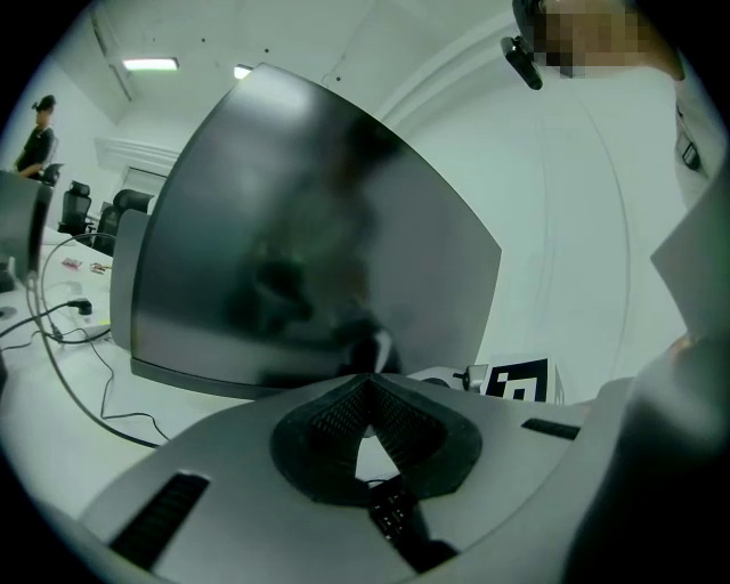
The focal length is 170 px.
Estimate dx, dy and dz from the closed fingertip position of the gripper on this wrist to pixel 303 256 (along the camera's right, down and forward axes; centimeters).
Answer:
(-6.8, -8.7, 4.9)

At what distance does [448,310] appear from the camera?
0.292 meters

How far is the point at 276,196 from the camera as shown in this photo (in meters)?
0.136

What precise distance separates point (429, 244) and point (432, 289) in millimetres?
69

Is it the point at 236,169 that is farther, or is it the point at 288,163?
the point at 288,163

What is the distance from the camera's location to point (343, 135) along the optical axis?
154 mm

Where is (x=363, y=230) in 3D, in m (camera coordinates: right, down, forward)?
(-0.004, -0.067, 0.186)

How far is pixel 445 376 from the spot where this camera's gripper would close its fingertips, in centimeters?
12.5

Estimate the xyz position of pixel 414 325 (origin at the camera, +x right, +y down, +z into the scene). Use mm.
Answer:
(72, 52, 250)

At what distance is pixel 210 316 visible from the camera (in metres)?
0.121

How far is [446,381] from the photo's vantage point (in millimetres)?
177

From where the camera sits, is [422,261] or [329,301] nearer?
[329,301]

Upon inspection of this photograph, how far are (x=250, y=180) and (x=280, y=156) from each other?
3.7cm

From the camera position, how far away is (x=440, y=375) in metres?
0.189

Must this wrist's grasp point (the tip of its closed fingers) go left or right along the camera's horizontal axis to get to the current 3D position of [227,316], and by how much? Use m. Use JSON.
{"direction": "left", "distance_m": 0.134}

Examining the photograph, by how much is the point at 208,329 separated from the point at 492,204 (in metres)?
1.087

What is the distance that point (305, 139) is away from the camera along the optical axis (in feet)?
0.447

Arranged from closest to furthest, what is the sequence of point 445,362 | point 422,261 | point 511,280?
point 422,261, point 445,362, point 511,280

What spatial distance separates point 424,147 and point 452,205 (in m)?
1.730

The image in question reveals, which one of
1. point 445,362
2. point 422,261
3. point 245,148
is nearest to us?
point 245,148

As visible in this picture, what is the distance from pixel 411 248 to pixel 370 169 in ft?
0.368

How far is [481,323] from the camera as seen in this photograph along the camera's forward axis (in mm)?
379

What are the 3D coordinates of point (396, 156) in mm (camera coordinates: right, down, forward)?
(39, -177, 192)

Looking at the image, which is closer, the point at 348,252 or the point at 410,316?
the point at 348,252

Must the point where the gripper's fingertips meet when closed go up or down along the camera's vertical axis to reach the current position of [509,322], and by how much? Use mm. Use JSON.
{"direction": "down", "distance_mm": 67}

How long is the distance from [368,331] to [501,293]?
66.1cm

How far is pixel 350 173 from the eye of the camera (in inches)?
6.59
